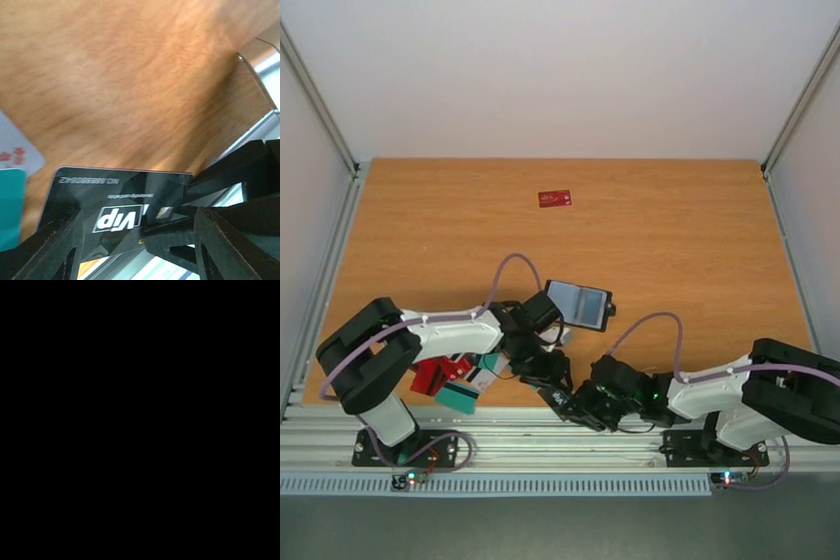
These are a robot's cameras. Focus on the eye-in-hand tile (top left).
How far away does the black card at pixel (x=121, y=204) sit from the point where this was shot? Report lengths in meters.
That's 0.111 m.
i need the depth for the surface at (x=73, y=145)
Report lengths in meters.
About 0.082 m from the camera.
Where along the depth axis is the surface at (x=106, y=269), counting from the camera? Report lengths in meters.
About 0.131 m from the camera.
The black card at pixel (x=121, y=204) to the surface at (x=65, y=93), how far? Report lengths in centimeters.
About 6.2 cm.
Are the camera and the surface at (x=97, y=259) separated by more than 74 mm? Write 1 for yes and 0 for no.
1
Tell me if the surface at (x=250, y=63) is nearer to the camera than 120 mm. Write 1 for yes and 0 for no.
1
